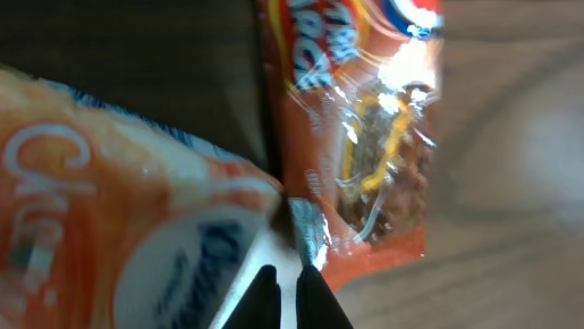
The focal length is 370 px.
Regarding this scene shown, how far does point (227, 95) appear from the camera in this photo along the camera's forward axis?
0.311ft

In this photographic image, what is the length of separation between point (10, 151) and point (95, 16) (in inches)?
1.32

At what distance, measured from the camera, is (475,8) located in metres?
0.116

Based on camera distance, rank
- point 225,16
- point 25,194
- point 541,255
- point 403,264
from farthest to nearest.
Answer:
point 541,255, point 403,264, point 225,16, point 25,194

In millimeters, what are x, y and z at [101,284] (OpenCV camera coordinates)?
(-39, 24, 74)

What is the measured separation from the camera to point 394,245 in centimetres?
10.3

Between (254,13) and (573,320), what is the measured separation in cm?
23.7

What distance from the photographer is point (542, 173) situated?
155 mm

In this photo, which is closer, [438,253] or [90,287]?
[90,287]

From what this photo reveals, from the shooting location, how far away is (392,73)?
0.085m

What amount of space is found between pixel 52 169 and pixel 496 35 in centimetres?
13.3

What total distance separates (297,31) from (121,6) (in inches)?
1.55

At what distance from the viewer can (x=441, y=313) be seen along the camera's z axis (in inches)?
6.25

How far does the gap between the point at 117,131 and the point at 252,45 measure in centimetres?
3.9

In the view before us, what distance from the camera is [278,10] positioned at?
8.0cm

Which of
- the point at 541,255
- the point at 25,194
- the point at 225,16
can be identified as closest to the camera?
the point at 25,194

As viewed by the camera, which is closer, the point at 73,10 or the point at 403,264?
the point at 73,10

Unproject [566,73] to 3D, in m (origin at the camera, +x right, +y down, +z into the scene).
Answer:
(0.106, -0.035, 0.141)

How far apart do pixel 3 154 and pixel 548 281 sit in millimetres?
223

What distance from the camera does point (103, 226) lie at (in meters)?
0.073

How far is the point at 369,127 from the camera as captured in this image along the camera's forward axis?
0.087m

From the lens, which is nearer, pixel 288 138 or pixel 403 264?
pixel 288 138

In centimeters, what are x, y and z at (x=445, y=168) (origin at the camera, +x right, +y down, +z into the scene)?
(5.5, 0.1, 13.2)
